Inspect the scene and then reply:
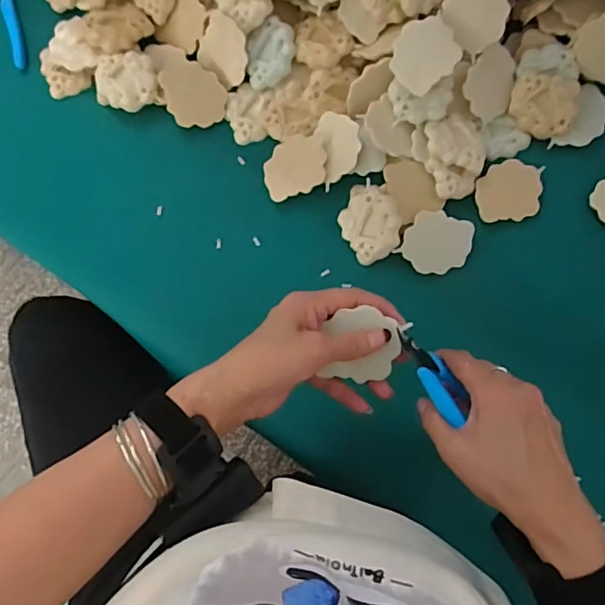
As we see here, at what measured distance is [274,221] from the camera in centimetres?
50.7

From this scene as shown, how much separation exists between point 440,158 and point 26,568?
437 millimetres

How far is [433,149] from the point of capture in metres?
0.485

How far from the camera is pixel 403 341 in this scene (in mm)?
376

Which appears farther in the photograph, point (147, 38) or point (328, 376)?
point (147, 38)

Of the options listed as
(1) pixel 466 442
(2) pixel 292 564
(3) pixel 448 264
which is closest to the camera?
(2) pixel 292 564

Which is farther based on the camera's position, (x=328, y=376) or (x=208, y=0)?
(x=208, y=0)

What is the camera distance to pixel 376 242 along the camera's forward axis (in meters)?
0.486

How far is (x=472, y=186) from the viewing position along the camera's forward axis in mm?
495

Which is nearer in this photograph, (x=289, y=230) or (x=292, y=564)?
(x=292, y=564)

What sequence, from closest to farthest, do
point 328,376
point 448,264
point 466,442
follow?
1. point 466,442
2. point 328,376
3. point 448,264

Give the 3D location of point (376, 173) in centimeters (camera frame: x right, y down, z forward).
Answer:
(7.0, -12.1, 49.8)

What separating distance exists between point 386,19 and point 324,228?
0.199 m

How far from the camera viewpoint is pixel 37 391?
57.2 cm

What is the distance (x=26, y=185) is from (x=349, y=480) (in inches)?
17.01

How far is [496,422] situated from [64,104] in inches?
19.81

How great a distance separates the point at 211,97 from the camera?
20.51 inches

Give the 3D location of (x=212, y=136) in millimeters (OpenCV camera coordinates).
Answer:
(-90, -165, 526)

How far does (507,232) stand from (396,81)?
173 mm

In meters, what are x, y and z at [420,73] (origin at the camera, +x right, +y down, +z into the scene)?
(0.105, -0.203, 0.469)

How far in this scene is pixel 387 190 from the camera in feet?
1.624

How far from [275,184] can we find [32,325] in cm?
30.8

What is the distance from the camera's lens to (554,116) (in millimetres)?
492
